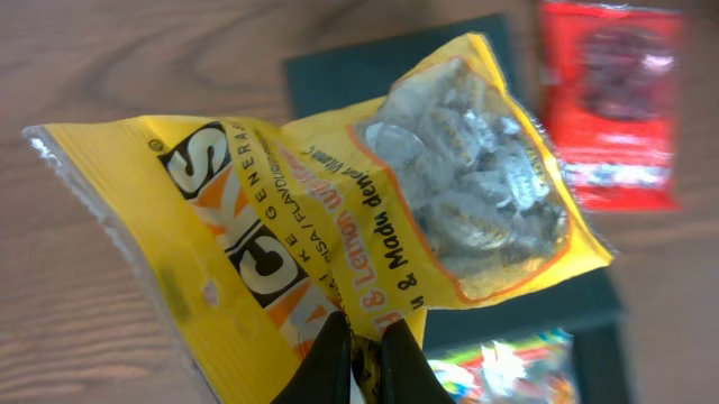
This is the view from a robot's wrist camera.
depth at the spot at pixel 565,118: 29 cm
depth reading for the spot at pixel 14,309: 32 cm
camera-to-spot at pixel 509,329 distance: 24 cm
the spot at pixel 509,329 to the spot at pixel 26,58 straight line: 45 cm
